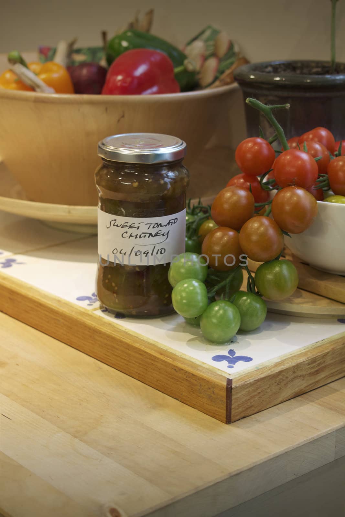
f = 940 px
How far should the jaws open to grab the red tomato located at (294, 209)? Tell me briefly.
Something like 1.3 in.

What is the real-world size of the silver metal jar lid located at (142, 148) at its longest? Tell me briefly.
It comes to about 2.6 in.

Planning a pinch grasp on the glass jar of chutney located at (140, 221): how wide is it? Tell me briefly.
Roughly 2.6 in.

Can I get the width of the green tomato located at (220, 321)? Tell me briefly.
Looks like 1.1 in.

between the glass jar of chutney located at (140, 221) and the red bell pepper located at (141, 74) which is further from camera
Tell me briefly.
I'd go with the red bell pepper.

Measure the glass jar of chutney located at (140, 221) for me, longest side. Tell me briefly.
I'd say 5.6 in.

